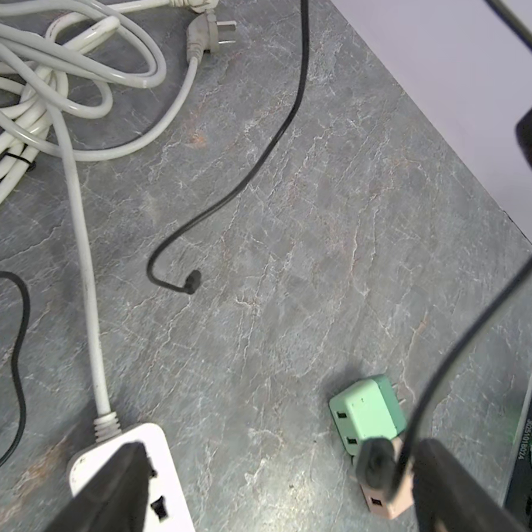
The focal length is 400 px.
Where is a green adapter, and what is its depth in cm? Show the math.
Position in the image: (364, 407)
Edge pixels: (335, 427), (397, 401)
Size in pixels = √((397 − 335)² + (427 − 401)²) = 67 px
Real size ≈ 5.0 cm
Distance = focal length × real size / size in pixels = 400 × 5.0 / 67 = 29.9 cm
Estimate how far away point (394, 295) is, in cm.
37.9
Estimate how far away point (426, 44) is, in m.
0.523
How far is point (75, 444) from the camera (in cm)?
22.2
